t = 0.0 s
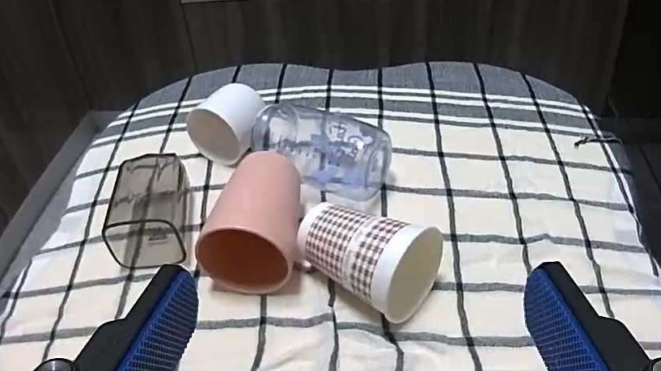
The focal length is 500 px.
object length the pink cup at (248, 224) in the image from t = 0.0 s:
12.0 cm
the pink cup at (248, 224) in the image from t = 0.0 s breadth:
6.8 cm
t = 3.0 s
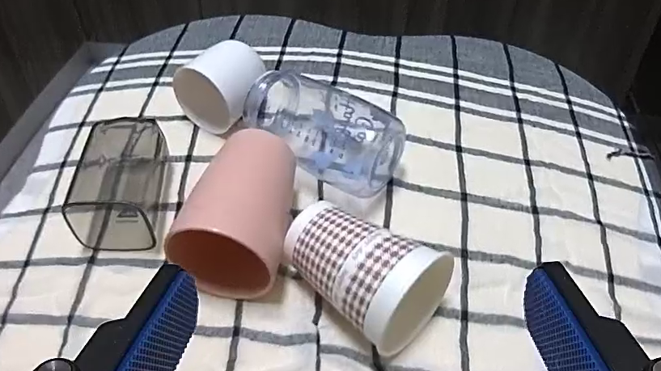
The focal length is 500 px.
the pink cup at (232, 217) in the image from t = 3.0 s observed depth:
29.1 cm
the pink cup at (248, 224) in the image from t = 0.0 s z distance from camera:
34.4 cm
